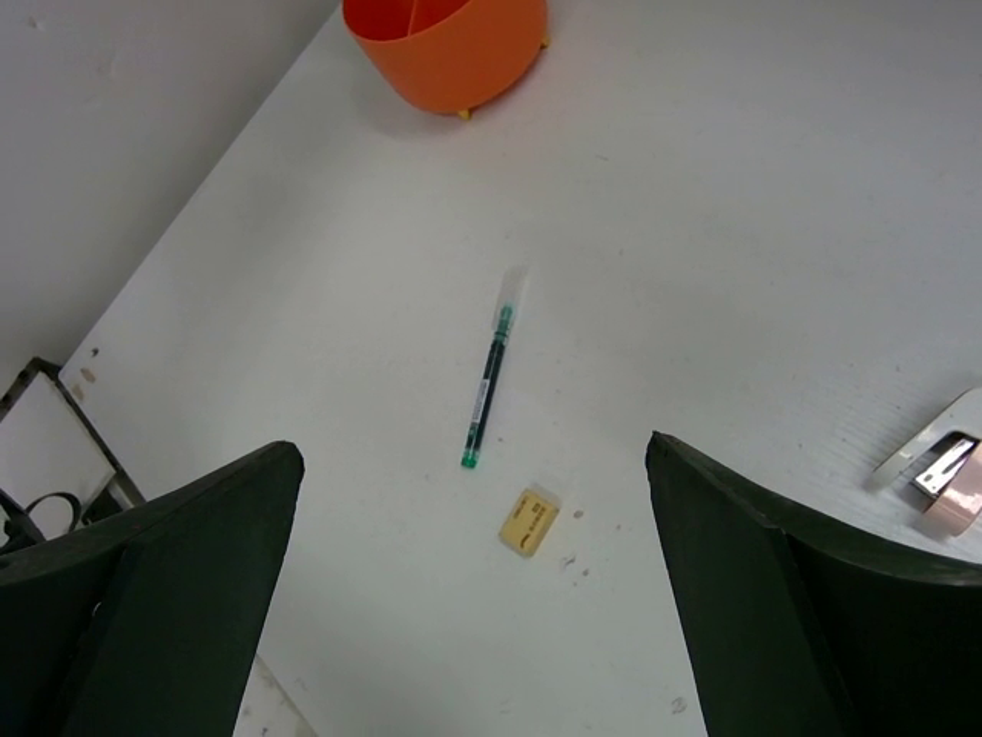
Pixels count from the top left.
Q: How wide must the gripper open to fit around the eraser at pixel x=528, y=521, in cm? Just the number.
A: 2.4
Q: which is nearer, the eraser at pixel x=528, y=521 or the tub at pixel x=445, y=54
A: eraser
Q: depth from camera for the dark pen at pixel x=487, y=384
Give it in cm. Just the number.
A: 40.2
